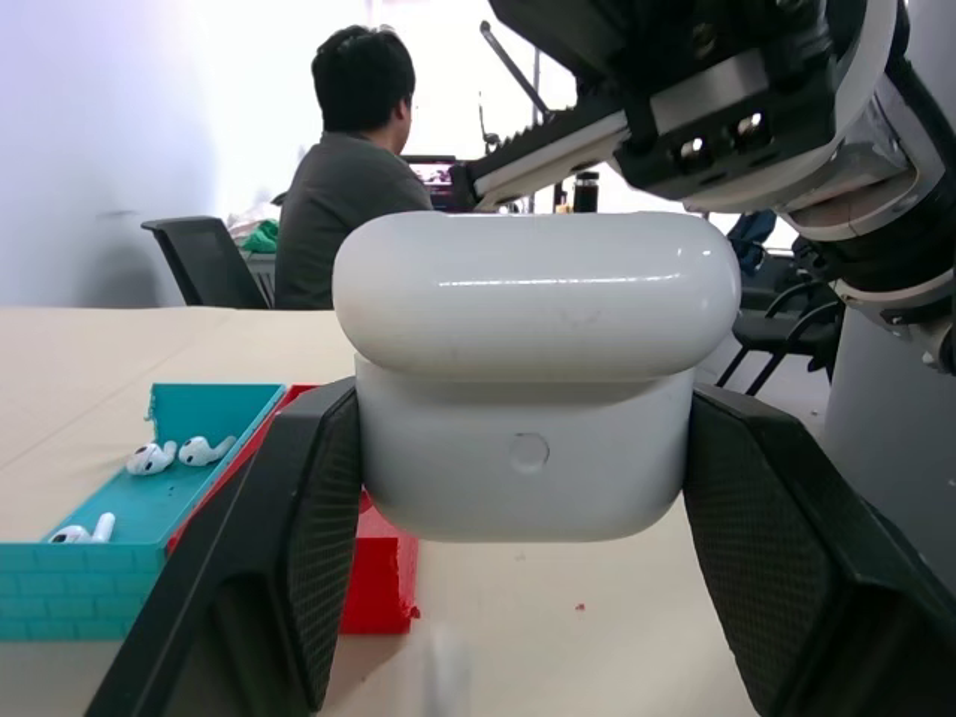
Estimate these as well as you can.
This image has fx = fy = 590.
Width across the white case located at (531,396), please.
5.0 cm

